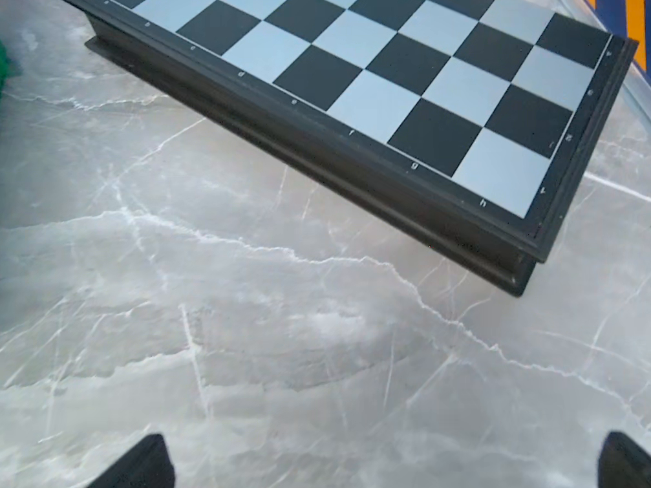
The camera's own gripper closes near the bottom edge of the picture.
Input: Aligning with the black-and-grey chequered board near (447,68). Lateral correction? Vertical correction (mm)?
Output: Getting the TCP in line with the black-and-grey chequered board takes 32 mm right and 46 mm up.
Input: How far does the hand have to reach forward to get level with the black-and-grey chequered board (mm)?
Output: The fingertips would draw level with the black-and-grey chequered board after a forward move of 183 mm.
